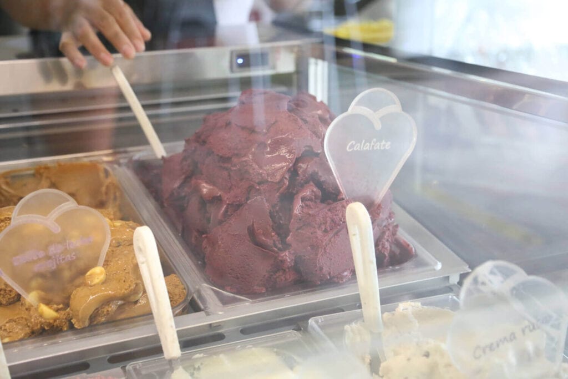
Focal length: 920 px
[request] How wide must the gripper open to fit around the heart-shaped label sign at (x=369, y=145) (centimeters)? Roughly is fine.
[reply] Somewhere near 8 centimeters.
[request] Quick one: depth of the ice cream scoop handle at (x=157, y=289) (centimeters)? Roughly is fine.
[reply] It's roughly 80 centimeters from the lens.
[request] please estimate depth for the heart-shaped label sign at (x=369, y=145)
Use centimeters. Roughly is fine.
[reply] The heart-shaped label sign at (x=369, y=145) sits about 89 centimeters away.
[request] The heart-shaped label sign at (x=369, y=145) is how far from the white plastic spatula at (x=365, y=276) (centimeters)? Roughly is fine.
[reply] Straight line: 14 centimeters.
